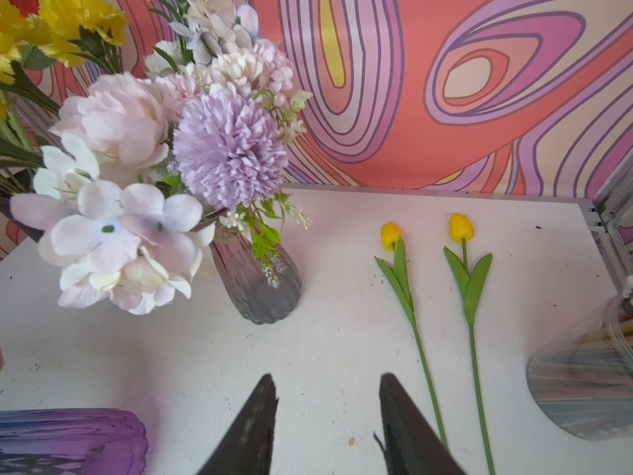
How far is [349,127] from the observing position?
0.49m

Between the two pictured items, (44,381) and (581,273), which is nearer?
(581,273)

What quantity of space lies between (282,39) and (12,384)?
2.113 ft

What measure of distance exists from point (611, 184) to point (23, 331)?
101.0cm

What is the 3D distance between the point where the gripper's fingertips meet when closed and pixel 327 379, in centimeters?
27.3

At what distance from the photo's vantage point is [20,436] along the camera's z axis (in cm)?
23.3

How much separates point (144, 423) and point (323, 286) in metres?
0.29

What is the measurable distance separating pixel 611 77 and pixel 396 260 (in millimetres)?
354

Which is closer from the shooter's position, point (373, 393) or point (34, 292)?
point (373, 393)

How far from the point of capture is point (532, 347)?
318 millimetres

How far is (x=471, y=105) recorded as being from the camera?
40.5 cm

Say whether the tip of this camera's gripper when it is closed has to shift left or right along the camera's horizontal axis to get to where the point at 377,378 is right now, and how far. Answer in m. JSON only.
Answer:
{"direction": "right", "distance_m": 0.073}

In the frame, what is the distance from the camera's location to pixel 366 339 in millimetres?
362

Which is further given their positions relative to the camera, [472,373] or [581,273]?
[581,273]

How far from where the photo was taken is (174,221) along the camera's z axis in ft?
0.48

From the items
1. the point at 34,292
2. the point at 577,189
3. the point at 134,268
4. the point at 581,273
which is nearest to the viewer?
the point at 134,268

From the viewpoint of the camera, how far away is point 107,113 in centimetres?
14.2

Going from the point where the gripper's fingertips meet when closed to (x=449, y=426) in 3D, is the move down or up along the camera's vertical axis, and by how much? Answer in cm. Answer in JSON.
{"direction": "down", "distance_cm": 14.5}

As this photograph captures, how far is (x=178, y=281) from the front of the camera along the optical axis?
5.74 inches

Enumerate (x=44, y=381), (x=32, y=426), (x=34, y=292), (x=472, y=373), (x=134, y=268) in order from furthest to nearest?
(x=34, y=292) → (x=44, y=381) → (x=472, y=373) → (x=32, y=426) → (x=134, y=268)

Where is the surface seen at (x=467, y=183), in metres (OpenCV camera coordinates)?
(0.289, -0.097, 0.494)

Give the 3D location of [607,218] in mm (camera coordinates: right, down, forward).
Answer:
(481, -29, 419)

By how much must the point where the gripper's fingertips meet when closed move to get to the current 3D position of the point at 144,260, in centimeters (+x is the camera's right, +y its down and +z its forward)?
(-8.6, -4.0, 3.5)

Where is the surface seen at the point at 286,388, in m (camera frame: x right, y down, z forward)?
(-0.038, 0.181, 0.344)

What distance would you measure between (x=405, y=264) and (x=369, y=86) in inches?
10.79

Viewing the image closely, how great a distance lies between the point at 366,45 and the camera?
1.289ft

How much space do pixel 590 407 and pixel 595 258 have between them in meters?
0.24
